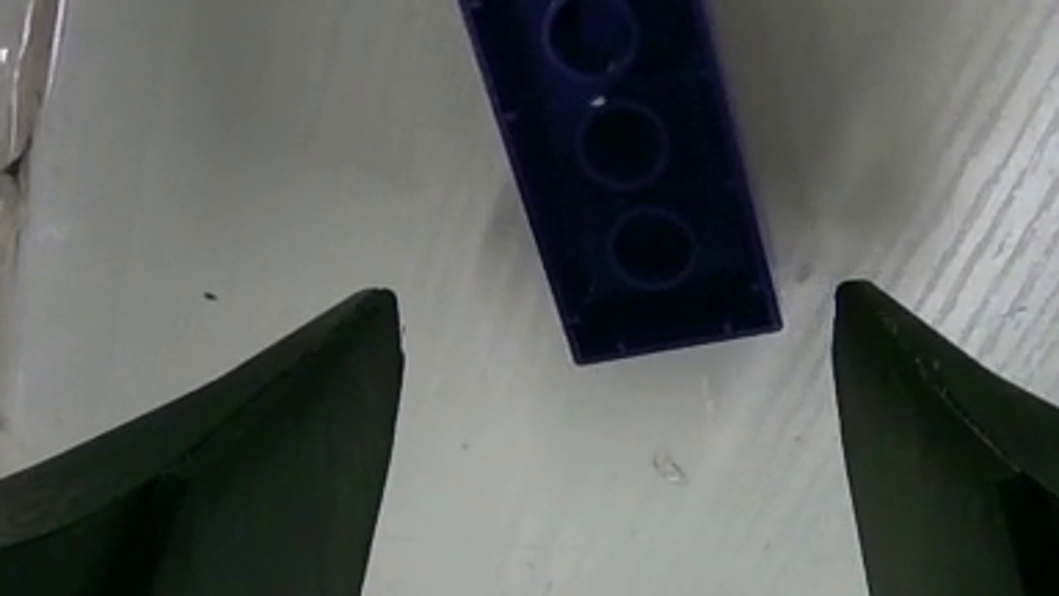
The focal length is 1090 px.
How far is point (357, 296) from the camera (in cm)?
13.8
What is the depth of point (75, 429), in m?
0.193
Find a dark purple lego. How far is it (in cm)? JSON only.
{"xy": [583, 9], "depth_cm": 14.6}
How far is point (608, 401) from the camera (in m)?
0.179
